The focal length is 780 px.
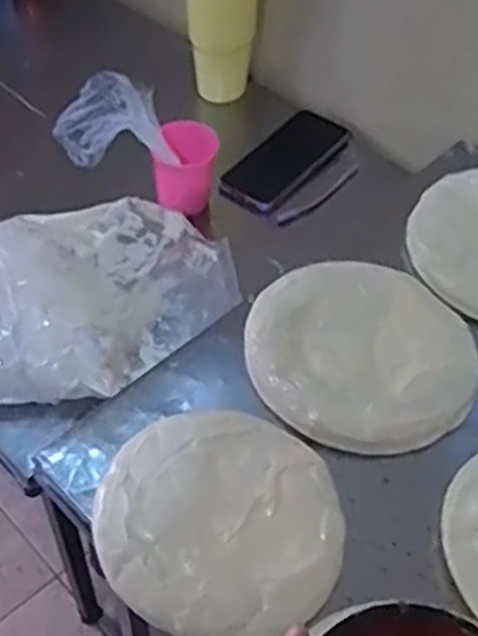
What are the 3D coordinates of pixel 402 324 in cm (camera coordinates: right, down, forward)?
(14.7, 0.9, 75.2)

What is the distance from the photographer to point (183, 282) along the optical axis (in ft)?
2.795

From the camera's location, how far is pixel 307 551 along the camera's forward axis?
0.596 meters

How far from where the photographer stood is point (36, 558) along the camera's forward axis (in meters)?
1.392

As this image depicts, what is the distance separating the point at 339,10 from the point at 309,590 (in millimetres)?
792

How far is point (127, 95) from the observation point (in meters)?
0.885

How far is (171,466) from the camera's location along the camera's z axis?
0.635 meters

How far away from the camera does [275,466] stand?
645 millimetres

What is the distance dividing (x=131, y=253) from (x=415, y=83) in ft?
1.413

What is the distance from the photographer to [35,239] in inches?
32.54

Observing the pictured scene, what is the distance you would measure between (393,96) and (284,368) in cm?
50.6

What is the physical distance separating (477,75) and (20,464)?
63.9 centimetres

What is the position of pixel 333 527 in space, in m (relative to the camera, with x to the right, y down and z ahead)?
(0.073, 0.166, 0.618)

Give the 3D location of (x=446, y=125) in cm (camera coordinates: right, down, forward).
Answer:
(23.3, -21.6, 98.3)

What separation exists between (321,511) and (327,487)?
26mm

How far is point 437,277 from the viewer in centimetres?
79.8

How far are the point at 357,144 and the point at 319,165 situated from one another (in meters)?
0.061

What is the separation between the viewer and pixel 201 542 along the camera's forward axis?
0.595 m
